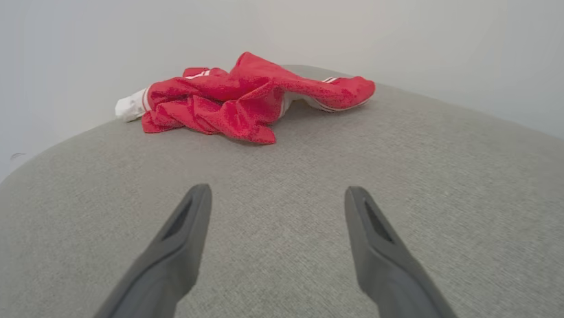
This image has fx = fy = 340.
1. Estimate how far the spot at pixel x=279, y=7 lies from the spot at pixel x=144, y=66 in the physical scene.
The distance from the spot at pixel x=144, y=66 to the spot at pixel x=279, y=7 is 0.430 m.
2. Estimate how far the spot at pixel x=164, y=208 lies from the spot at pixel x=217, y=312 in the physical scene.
The distance from the spot at pixel x=217, y=312 to the spot at pixel x=164, y=208 is 0.121 m.
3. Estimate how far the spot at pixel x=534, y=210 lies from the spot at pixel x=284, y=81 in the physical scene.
The distance from the spot at pixel x=284, y=81 to the spot at pixel x=534, y=210 is 0.235 m.
